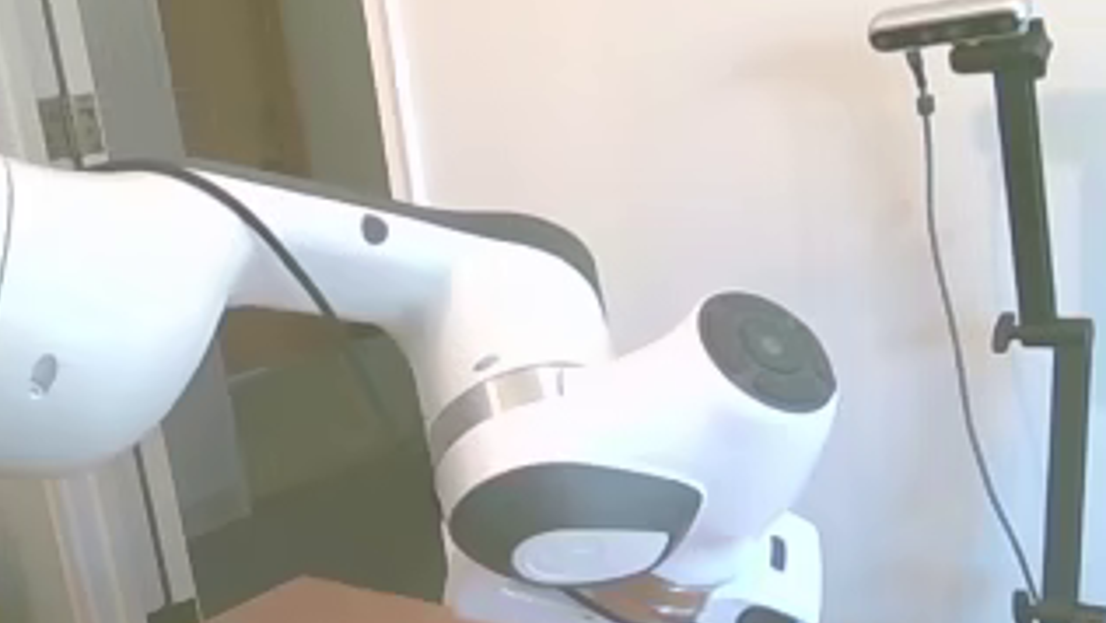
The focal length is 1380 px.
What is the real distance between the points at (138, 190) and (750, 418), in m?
0.258
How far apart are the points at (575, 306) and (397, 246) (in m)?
0.085
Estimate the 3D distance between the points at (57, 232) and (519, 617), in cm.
38.1
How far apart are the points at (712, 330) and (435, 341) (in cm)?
12.6
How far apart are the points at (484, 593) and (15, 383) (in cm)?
35.0
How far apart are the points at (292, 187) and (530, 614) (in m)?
0.283
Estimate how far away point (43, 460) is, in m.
0.468
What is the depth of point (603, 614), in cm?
74.1
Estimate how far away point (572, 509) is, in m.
0.572
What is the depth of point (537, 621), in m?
0.754
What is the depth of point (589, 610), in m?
0.740
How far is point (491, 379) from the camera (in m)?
0.595
